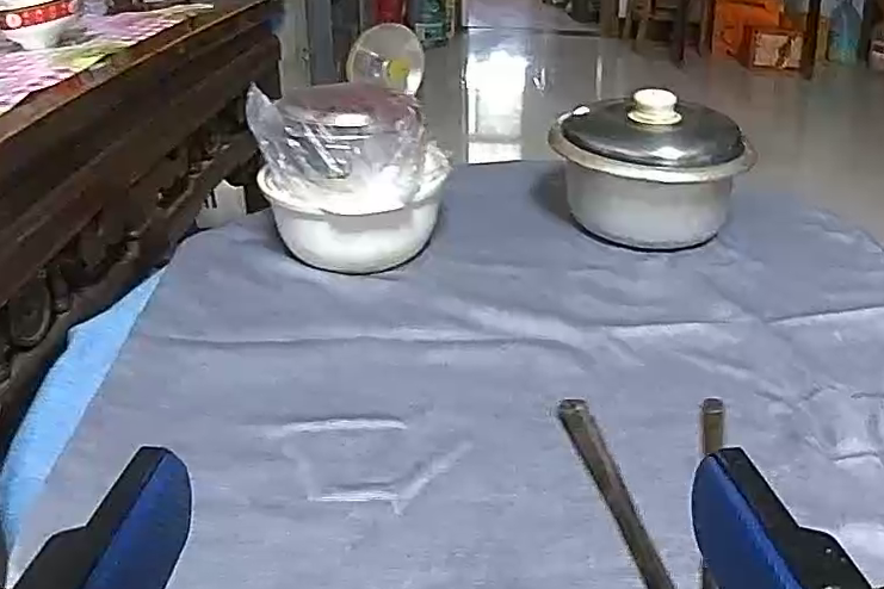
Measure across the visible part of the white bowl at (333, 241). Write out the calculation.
Real size ≈ 15.0 cm
Edges: (275, 221), (435, 218)
Size in the image = √((435 − 275)² + (221 − 218)²) = 160 px
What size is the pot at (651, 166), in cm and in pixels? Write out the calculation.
Real size ≈ 16.6 cm
Edges: (636, 92), (679, 248)
Size in the image = √((679 − 636)² + (248 − 92)²) = 162 px
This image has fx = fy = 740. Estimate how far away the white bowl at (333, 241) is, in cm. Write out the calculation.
Distance from the camera = focal length × real size / size in the image = 740 × 15.0 / 160 = 69.4 cm
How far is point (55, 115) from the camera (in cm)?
53.2
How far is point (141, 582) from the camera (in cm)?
9.3
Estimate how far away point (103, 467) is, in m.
0.453
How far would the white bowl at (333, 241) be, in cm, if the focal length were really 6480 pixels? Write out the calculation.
Distance from the camera = focal length × real size / size in the image = 6480 × 15.0 / 160 = 607.5 cm
